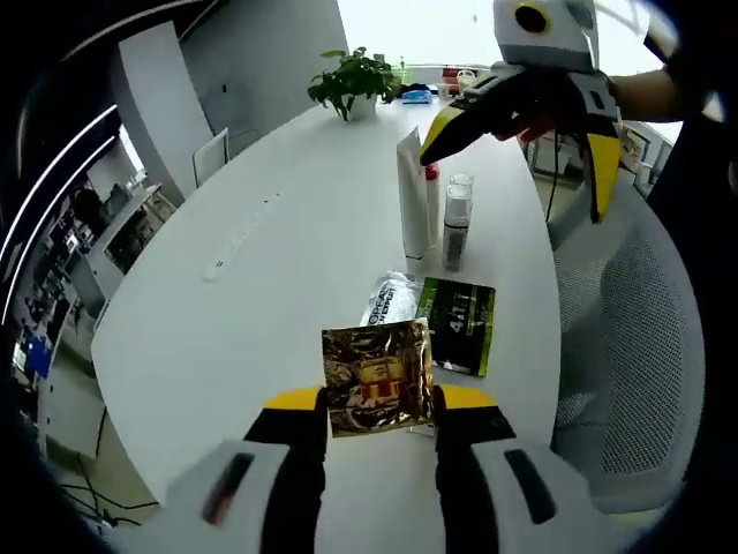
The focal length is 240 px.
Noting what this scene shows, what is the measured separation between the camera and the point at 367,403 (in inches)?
4.51

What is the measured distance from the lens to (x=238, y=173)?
2.475 feet

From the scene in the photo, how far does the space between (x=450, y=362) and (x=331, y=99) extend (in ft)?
3.272

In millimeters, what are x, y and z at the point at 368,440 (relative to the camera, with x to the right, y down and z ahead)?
(-6, 172, 214)

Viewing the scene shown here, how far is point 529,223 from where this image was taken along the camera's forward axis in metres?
0.361

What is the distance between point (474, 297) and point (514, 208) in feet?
0.745

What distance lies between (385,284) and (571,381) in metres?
0.290

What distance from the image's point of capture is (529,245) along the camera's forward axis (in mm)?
332

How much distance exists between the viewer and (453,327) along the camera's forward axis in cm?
27.3

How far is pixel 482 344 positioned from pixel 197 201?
964mm

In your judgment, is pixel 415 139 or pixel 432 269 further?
pixel 432 269

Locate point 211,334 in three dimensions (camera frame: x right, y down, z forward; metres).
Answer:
(-0.267, 0.095, 0.329)

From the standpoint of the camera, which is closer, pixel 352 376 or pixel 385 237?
pixel 352 376

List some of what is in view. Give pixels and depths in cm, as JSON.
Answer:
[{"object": "table", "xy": [277, 266], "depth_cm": 39.4}, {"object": "gold foil sachet", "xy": [378, 377], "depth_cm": 12.1}]

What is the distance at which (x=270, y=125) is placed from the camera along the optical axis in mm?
2429

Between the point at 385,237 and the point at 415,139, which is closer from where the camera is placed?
the point at 415,139

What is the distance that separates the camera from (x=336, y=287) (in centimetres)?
34.3

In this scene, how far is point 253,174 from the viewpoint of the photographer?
699mm
